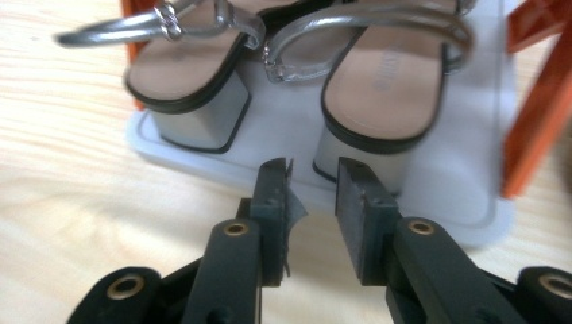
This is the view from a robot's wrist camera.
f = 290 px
**Which is the more distant of the spot at (331, 305) and the spot at (53, 174)?**
The spot at (53, 174)

**Need depth of the spot at (429, 215) from the camera. A rough figure will do.**
15 centimeters

**From the camera's point of view, is the spot at (409, 43) or the spot at (327, 70) farther away?**
The spot at (327, 70)

**What distance is the spot at (77, 203) from the camera at? A rough figure will do.**
19 centimeters

**What is the distance between the spot at (77, 203) and the spot at (409, 43), measured point to point? A rough figure will do.**
22 centimeters

**Find the distance between the spot at (364, 300) and the camera. A rough figure will do.**
15 centimeters

